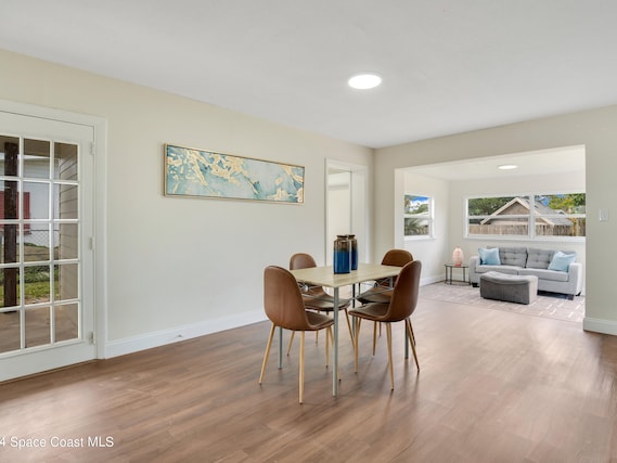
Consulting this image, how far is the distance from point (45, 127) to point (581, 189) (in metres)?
7.73

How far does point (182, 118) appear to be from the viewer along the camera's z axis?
337cm

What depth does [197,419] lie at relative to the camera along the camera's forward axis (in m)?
2.04

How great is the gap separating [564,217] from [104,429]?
296 inches

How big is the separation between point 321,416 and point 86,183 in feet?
8.25

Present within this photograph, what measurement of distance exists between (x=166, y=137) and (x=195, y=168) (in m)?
0.39

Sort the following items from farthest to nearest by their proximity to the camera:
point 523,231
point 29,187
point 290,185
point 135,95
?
point 523,231 → point 290,185 → point 135,95 → point 29,187

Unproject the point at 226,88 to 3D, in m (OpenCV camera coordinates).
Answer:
(-0.74, -1.29, 3.12)

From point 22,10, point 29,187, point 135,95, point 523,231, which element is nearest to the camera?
point 22,10

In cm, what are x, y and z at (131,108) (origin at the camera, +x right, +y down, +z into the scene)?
(-155, -108, 306)

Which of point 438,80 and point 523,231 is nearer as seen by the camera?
point 438,80

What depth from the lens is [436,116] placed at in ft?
12.6

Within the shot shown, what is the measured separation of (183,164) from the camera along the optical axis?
11.1 feet

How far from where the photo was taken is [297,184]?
4.38m

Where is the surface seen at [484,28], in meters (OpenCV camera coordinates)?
(1.08, -1.25, 2.11)

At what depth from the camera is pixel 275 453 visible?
1726 millimetres

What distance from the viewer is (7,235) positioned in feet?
8.28

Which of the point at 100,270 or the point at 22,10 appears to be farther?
the point at 100,270

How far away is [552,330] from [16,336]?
4946 millimetres

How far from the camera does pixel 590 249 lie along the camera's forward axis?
3650 mm

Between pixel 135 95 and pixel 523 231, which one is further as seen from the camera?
pixel 523 231

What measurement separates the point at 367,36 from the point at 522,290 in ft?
14.8

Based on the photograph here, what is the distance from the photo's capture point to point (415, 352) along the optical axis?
9.47 feet
